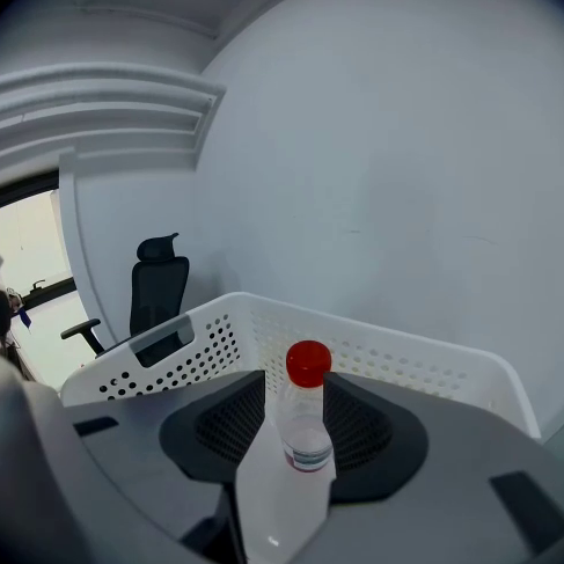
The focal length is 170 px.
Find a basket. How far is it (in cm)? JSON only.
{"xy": [240, 330], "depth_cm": 27.3}
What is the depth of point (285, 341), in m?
0.242
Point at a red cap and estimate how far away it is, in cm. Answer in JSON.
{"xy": [309, 359], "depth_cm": 11.7}
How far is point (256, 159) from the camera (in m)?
0.783
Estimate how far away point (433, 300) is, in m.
0.512
